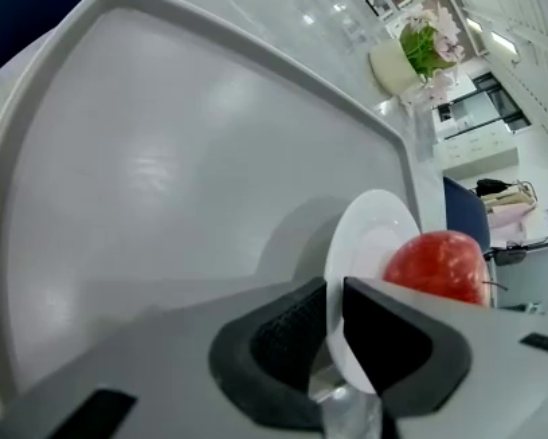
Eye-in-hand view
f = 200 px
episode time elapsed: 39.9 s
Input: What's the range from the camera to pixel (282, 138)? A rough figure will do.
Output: 15 centimetres
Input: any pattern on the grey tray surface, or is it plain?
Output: Plain, no pattern
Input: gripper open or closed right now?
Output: Closed on the plate's rim
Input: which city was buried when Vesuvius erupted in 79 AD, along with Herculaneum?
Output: Pompeii was buried along with Herculaneum.
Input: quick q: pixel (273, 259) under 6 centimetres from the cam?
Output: No
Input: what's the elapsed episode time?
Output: The elapsed episode time is 39.9 s.
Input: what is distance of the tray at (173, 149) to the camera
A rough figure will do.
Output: 11 centimetres
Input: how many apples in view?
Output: One
